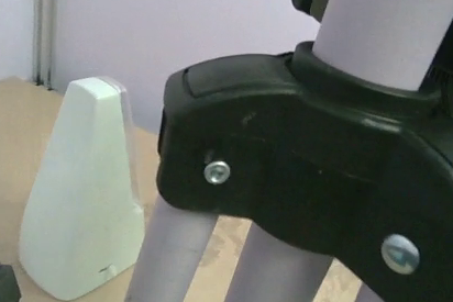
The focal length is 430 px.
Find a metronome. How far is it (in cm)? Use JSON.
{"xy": [84, 190], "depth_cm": 36.9}
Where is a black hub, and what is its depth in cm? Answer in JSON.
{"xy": [342, 190], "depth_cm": 7.7}
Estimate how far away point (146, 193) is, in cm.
57.4
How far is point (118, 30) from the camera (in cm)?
76.6
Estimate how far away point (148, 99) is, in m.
0.789
